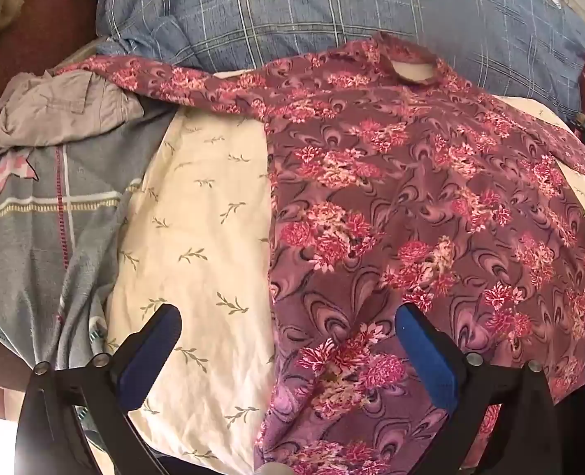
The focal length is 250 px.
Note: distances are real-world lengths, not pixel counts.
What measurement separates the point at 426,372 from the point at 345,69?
42.2cm

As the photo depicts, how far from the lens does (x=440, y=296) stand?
16.1 centimetres

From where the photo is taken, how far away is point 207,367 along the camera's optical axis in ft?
0.545

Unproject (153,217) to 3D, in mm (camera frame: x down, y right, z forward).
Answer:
(-21, -154, 250)

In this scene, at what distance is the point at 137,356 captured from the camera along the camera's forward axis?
0.065 m

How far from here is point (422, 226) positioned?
195mm

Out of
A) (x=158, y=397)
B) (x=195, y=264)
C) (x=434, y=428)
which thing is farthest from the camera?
(x=195, y=264)

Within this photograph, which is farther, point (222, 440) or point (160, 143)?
point (160, 143)

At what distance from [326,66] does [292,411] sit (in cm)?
45.1

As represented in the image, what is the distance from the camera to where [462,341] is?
13.8 cm

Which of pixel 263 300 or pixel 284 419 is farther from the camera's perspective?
pixel 263 300

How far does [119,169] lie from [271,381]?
30.4cm

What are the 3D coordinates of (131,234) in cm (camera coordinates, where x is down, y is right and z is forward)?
(-0.3, -17.6, 23.8)

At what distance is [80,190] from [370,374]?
36.3cm

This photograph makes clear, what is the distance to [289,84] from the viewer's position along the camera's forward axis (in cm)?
35.7

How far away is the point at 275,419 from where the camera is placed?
13.4cm

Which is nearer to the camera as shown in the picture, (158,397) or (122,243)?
(158,397)

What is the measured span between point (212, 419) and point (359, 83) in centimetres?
44.9

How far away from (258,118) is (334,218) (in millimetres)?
210

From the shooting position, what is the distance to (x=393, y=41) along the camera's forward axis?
313 millimetres

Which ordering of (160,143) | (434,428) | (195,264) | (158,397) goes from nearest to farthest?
(434,428), (158,397), (195,264), (160,143)

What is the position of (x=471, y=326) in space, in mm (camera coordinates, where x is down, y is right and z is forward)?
(64, 128, 140)

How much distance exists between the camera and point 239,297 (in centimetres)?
19.8
